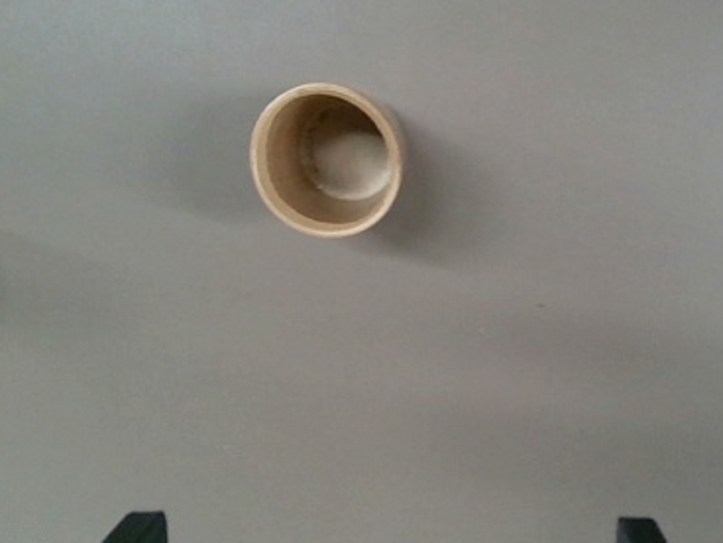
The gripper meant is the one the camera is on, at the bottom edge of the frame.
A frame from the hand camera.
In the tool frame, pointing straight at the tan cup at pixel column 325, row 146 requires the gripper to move up.
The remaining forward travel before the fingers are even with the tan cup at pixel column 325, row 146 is 36.5 cm.
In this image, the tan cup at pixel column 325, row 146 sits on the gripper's left.
